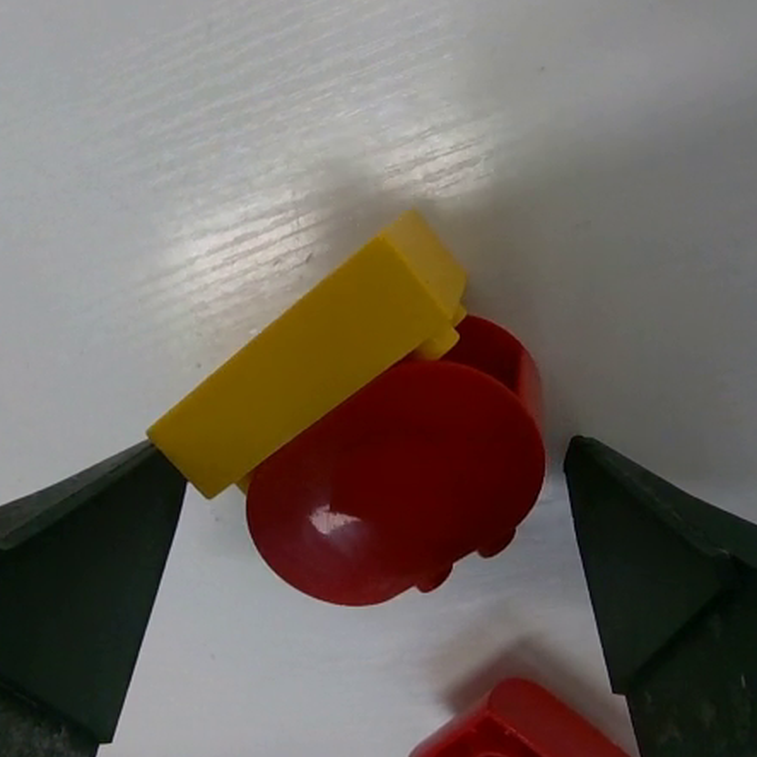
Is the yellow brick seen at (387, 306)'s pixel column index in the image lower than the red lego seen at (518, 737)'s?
yes
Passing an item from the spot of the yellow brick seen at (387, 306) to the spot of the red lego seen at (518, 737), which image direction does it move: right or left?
right
